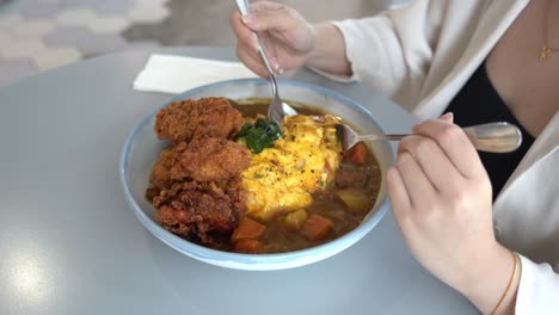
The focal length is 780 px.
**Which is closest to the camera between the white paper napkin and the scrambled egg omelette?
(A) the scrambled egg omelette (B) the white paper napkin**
(A)

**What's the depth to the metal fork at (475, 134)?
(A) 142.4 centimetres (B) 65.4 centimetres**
(B)

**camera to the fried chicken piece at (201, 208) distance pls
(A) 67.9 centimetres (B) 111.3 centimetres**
(A)

